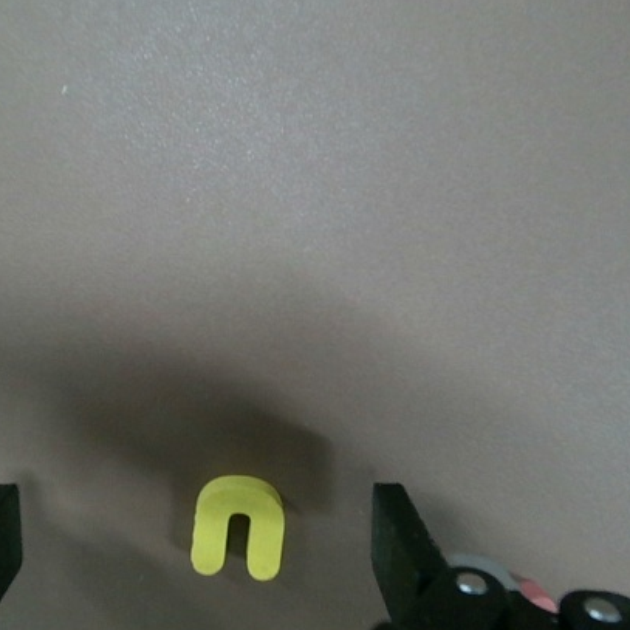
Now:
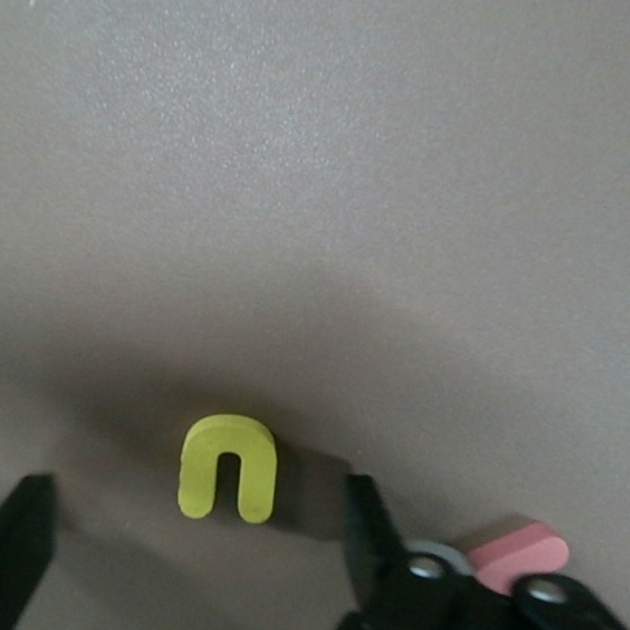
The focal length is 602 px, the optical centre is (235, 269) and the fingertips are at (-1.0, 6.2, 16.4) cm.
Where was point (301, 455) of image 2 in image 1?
[306, 515]
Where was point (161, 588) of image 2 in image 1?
out of view
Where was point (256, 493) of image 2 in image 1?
[264, 552]
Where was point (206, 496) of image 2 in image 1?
[217, 554]
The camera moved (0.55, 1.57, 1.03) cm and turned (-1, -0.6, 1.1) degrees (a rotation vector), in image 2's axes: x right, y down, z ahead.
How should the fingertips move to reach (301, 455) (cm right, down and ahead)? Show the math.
Match in image 1: (306, 515)
Lens distortion: small
Corrected for the turn = (306, 515) rotated by (1, 0.6, -1.1) degrees = (316, 502)
Disparity in y = 502 - 455 = 47 px
Pixels from centre = 502 - 269 = 233 px
Depth = (focal length * move down - pixels from centre * move ahead) / disparity = (602 * 1.57 - 233 * 1.03) / 47 = (945.14 - 239.99) / 47 = 705.15 / 47 = 15.0 cm
Right of the camera = (x - centre x) * depth / focal length = (301 - 235) * 15.0 / 602 = 1.6 cm
Down from the camera = (y - centre y) * depth / focal length = (455 - 269) * 15.0 / 602 = 4.6 cm
From the fingertips = (right, down, depth) - fingertips = (1.6, 4.6, 15.0) - (-1.0, 6.2, 16.4) = (2.6, -1.6, -1.4) cm
Is that point where the fingertips would close? maybe
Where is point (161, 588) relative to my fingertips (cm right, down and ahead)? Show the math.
Match in image 1: out of view, so can't triangulate
Estimated depth ≈ 15.3 cm
Right of the camera = (x - centre x) * depth / focal length = (161 - 235) * 15.3 / 602 = -1.9 cm
Down from the camera = (y - centre y) * depth / focal length = (588 - 269) * 15.3 / 602 = 8.1 cm
From the fingertips = (right, down, depth) - fingertips = (-1.9, 8.1, 15.3) - (-1.0, 6.2, 16.4) = (-0.9, 1.9, -1.1) cm
Is that point where the fingertips would close? no
